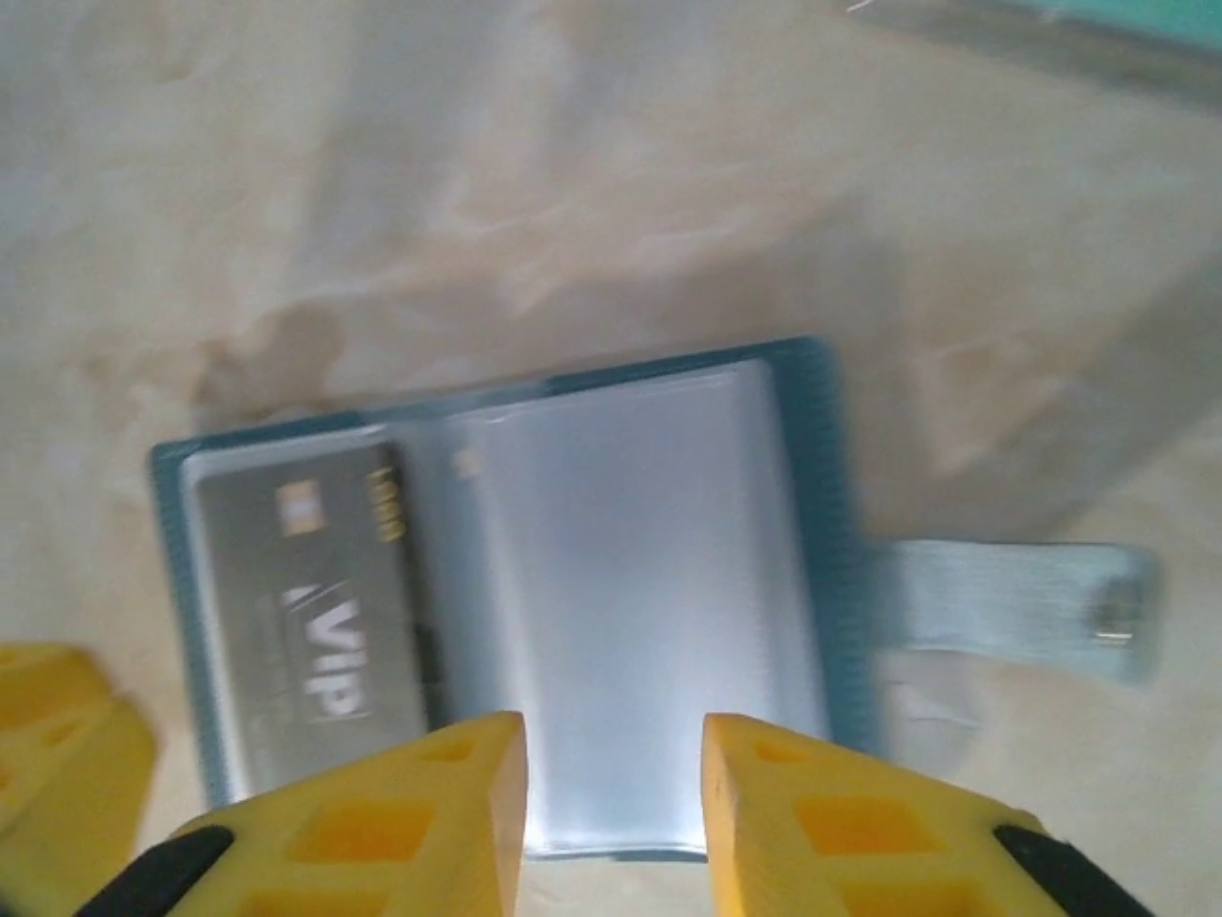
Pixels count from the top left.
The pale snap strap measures 2.2 cm across.
